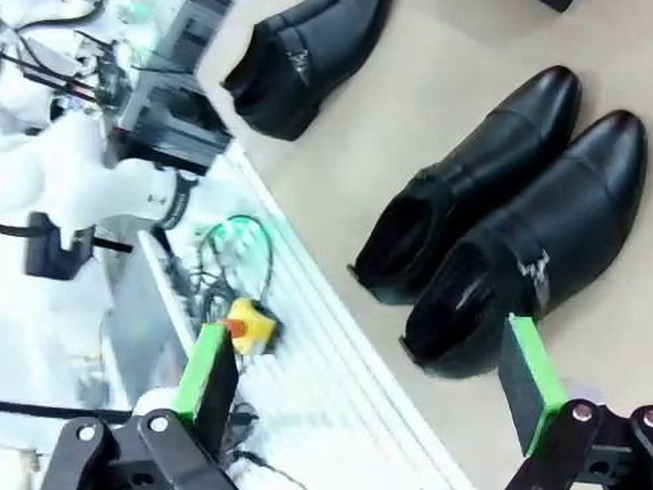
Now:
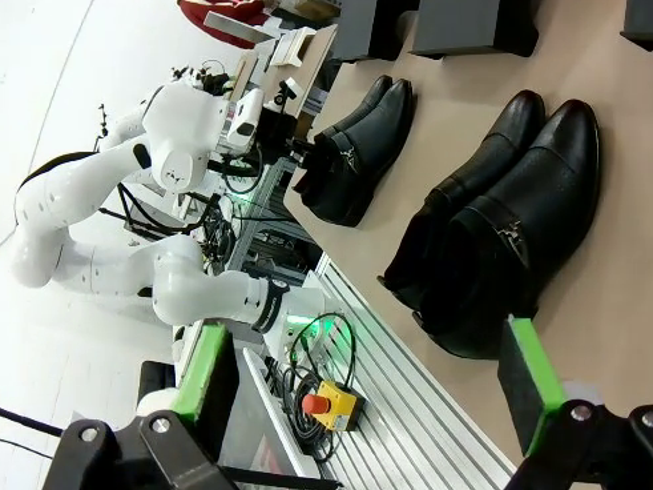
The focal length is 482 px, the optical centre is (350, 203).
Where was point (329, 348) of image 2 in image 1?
[240, 252]
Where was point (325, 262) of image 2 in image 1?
[238, 149]
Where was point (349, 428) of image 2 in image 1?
[263, 352]
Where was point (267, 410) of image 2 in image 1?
[167, 309]
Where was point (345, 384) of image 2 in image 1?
[259, 300]
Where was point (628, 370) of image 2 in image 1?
hidden
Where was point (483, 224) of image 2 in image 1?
[506, 256]
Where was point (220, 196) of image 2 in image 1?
[118, 42]
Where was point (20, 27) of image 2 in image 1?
out of view
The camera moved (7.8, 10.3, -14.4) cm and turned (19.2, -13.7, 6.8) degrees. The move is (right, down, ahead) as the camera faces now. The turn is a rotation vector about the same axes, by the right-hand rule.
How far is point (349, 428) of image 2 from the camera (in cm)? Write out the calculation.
Match in image 1: (263, 352)
Lens distortion: too large to triangulate
Depth by eye ≈ 85.8 cm
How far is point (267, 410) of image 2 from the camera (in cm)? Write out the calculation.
Match in image 1: (167, 309)
Lens distortion: too large to triangulate
Depth by eye ≈ 105.9 cm
